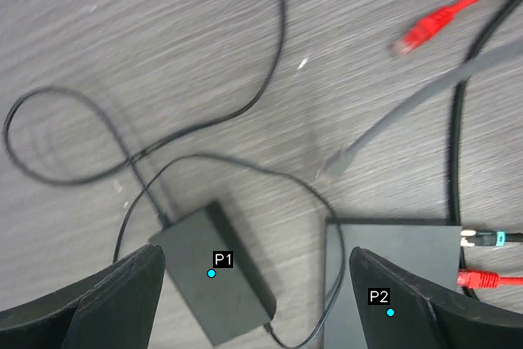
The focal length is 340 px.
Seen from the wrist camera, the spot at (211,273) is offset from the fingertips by 38 mm left.
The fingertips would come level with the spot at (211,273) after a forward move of 50 mm.
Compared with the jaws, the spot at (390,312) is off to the right.
